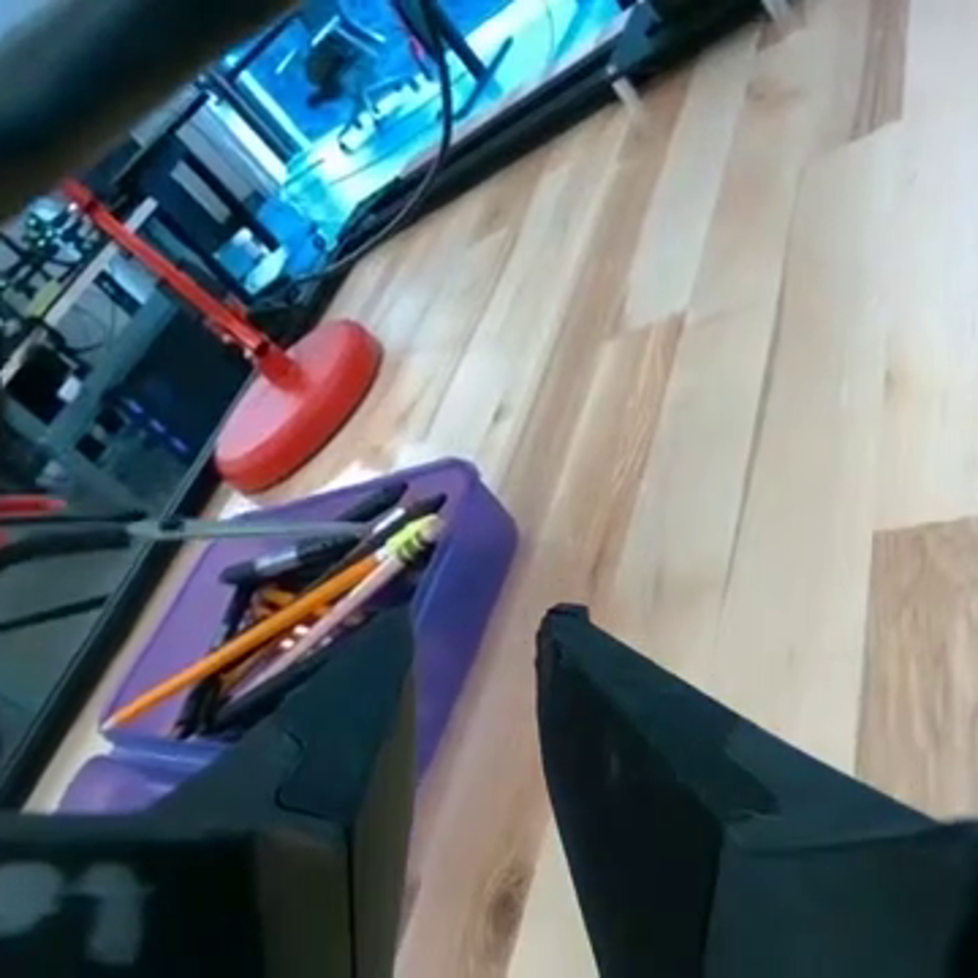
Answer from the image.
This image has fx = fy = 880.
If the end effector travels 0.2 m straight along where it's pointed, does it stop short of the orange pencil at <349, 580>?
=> yes
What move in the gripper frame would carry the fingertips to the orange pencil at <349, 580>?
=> 0.033 m left, 0.108 m down, 0.250 m forward
